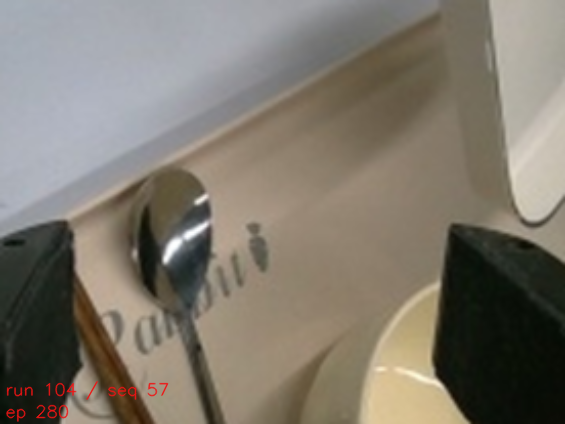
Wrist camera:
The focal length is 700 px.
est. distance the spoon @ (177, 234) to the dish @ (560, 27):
195 mm
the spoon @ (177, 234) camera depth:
245 mm
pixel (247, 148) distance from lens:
290 mm
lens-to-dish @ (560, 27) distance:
324 mm
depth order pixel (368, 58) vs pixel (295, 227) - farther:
Pixel (368, 58)
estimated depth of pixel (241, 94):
300 mm
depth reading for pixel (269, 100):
291 mm
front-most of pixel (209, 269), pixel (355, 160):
Pixel (209, 269)
